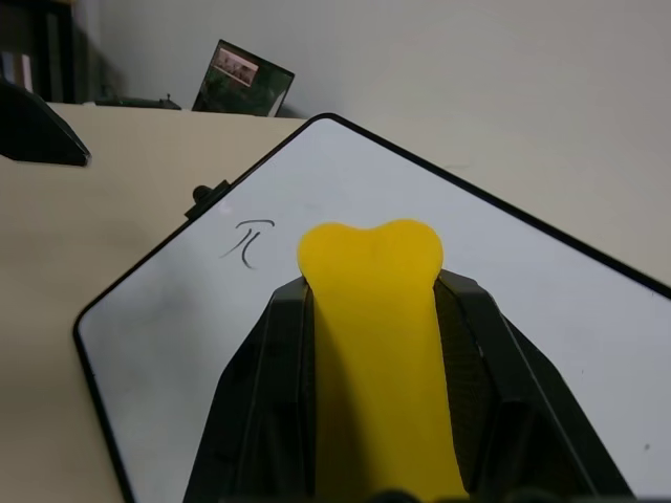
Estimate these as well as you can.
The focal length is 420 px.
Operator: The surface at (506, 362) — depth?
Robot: Around 2.6 inches
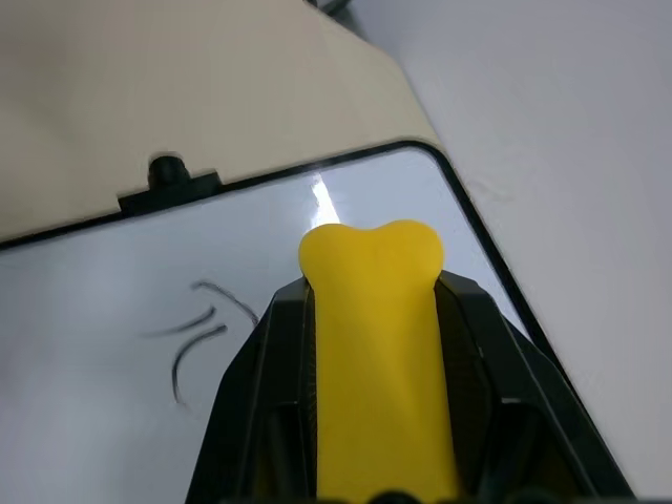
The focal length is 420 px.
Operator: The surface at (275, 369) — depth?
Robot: Around 2.6 inches
